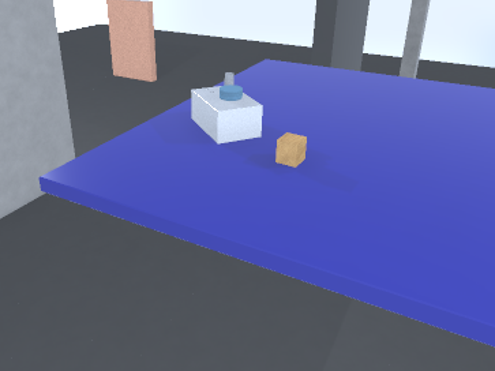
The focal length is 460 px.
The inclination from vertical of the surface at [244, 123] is 0 deg.
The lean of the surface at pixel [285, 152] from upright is 0 deg.
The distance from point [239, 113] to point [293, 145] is 152 mm.
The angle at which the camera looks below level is 29 deg.
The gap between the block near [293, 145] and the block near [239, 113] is 94 mm.
